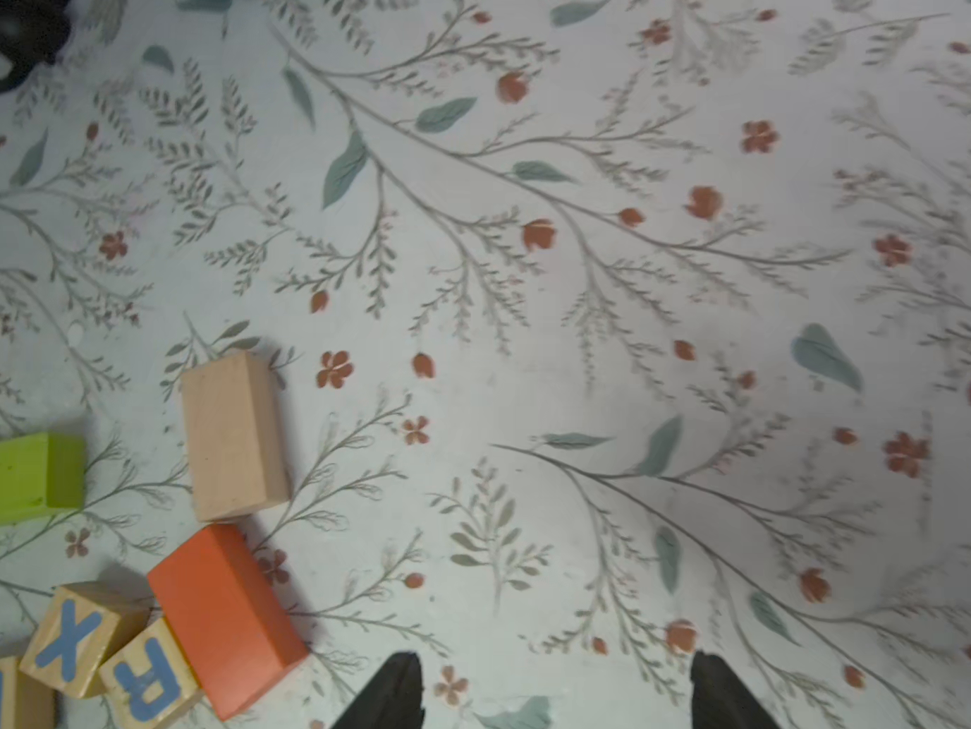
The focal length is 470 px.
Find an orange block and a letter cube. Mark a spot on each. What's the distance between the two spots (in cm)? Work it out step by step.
Orange block: pixel (233, 630), depth: about 17.5 cm
Letter cube: pixel (154, 689), depth: about 17.4 cm
Offset across the image: about 3.5 cm
Depth offset = 17.5 - 17.4 = 0.1 cm
Total distance = sqrt(offset across the image^2 + depth offset^2) = sqrt(3.5^2 + 0.1^2) = 3.5 cm
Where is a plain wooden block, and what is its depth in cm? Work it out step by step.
Position in the image: (233, 439)
Edges: (220, 358), (244, 514)
Size in the image = sqrt((244 - 220)^2 + (514 - 358)^2) = 158 px
Real size: about 6.0 cm
Depth = focal length * real size / size in the image = 470 * 6.0 / 158 = 17.8 cm
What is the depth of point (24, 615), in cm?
19.6
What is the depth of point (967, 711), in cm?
16.7
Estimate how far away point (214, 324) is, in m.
0.214
